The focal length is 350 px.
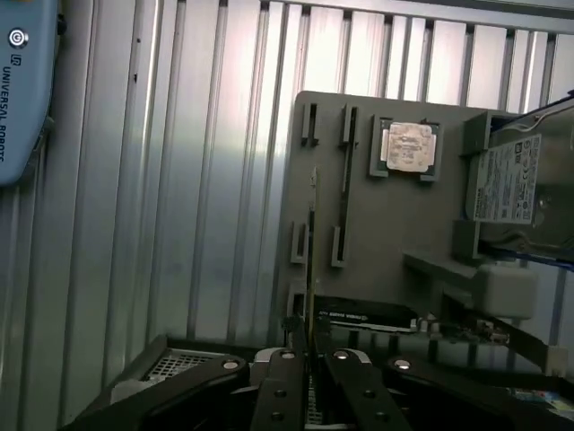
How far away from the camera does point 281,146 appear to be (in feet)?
1.11

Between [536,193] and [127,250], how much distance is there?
0.34 metres

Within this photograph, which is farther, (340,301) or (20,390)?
(20,390)

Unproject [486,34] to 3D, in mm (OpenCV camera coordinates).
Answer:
(195, -181, 340)

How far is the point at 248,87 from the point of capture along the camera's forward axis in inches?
13.34

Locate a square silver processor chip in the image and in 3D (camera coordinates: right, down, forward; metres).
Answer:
[410,146], at (0.113, -0.066, 0.320)

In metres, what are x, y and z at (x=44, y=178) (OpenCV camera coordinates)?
(-0.232, -0.040, 0.336)

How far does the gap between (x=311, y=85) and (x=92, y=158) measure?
22.2cm

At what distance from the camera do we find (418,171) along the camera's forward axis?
0.32 m

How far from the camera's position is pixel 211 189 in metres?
0.34

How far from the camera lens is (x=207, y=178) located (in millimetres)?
338

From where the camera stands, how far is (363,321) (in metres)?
0.27

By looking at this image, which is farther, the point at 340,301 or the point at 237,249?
the point at 237,249

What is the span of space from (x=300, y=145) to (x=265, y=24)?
12.3 cm

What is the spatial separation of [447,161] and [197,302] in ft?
0.90

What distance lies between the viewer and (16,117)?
29.4 centimetres

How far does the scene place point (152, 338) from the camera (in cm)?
33.9

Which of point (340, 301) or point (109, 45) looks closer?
point (340, 301)
